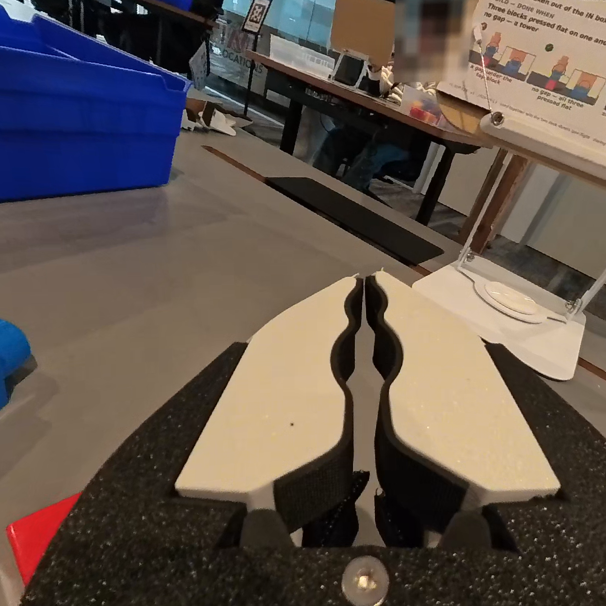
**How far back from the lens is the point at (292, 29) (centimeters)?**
458.4 centimeters.

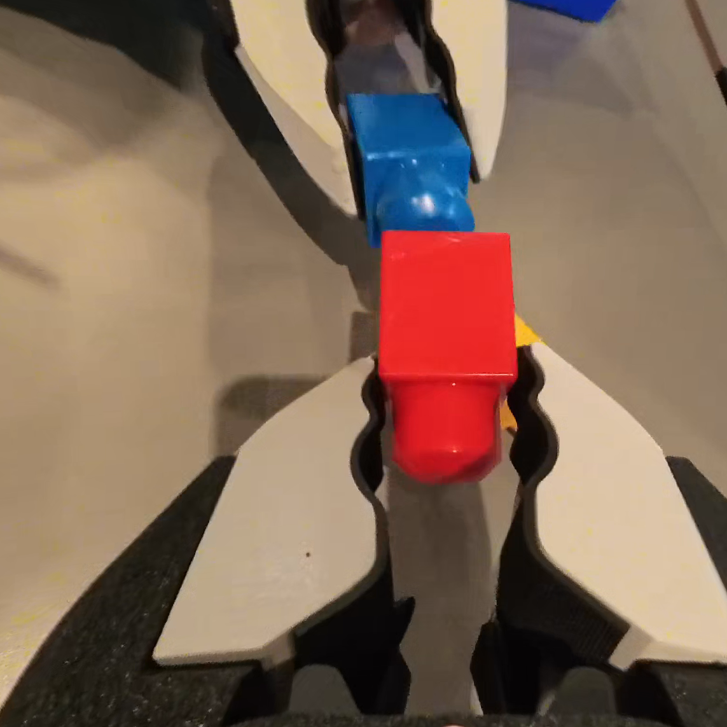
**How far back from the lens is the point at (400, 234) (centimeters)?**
12.7 centimeters.

